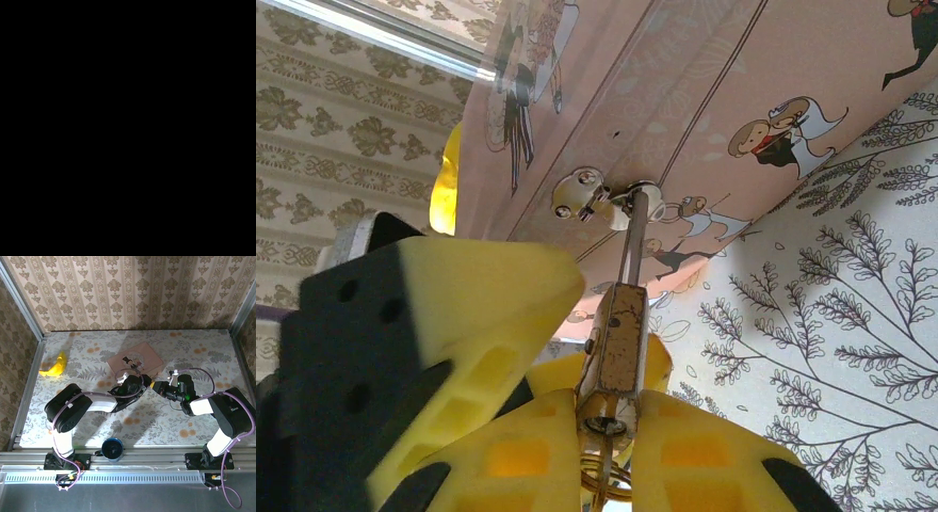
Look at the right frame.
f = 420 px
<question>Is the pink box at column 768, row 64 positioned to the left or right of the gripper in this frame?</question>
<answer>Right.</answer>
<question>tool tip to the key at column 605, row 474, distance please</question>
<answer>0.012 m.</answer>
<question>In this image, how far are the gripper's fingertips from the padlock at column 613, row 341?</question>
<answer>0.020 m.</answer>
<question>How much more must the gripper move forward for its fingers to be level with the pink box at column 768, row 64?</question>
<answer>0.043 m.</answer>
